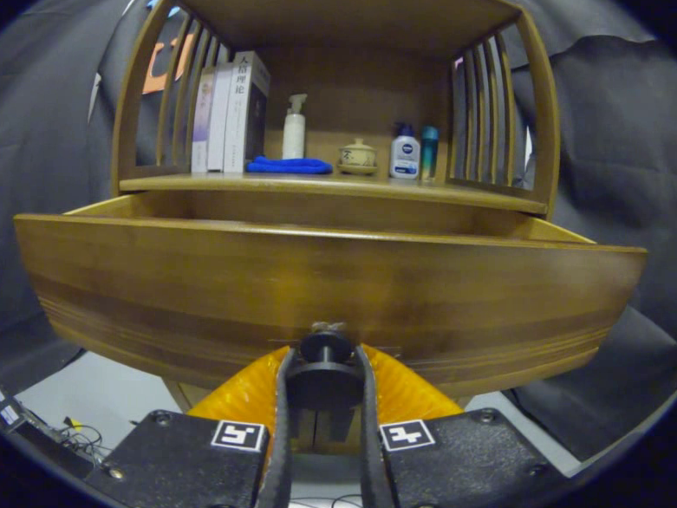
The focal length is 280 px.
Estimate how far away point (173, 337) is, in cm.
15.3
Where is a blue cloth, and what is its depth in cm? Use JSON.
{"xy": [292, 166], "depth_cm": 46.0}
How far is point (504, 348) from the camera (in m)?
0.154
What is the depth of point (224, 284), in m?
0.141
